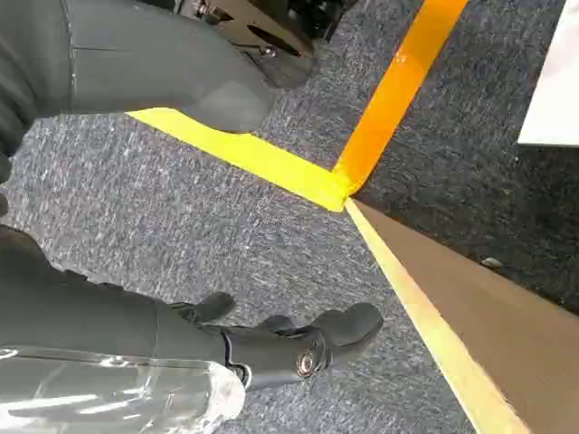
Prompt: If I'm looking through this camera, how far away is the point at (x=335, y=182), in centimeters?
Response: Its depth is about 68 cm.

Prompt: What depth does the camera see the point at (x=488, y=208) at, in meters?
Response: About 0.67 m.

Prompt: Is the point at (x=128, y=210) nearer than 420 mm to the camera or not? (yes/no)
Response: no

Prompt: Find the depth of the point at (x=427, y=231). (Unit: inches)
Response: 27 in.

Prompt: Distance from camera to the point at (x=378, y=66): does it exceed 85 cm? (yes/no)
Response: no

